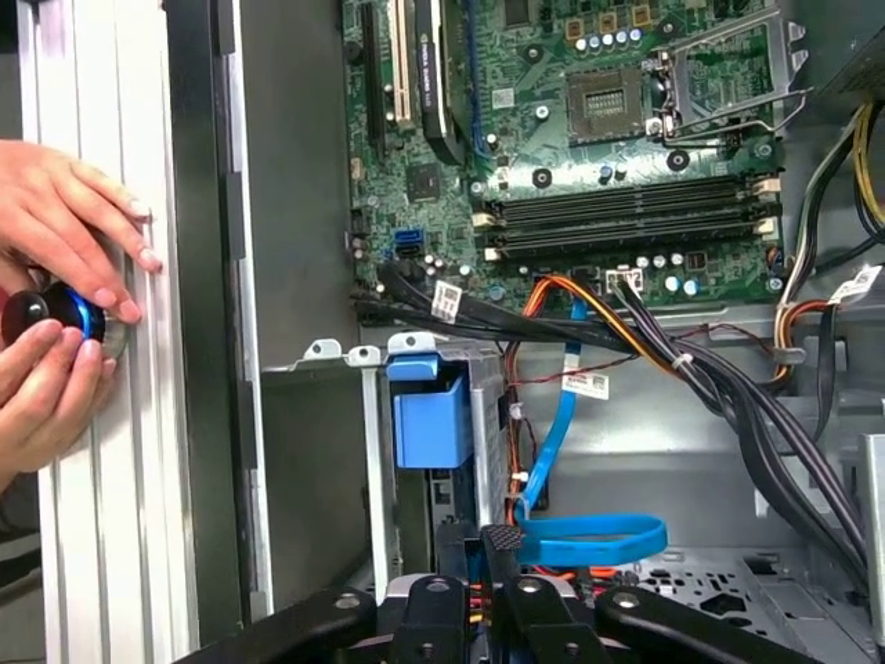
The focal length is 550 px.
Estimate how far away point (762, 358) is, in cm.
29.8
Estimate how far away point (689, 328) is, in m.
0.308
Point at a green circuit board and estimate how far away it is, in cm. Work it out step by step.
Location: (545, 62)
Opposite edges: (350, 154), (781, 154)
Size in the image = 781 - 350 = 431 px
Real size: about 24.9 cm
Distance from the camera = focal length * real size / size in the image = 550 * 24.9 / 431 = 31.8 cm
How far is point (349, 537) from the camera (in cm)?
31.1
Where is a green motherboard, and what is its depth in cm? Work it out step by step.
Location: (563, 183)
Opposite edges: (350, 154), (781, 154)
Size in the image = 781 - 350 = 431 px
Real size: about 24.9 cm
Distance from the camera = focal length * real size / size in the image = 550 * 24.9 / 431 = 31.8 cm
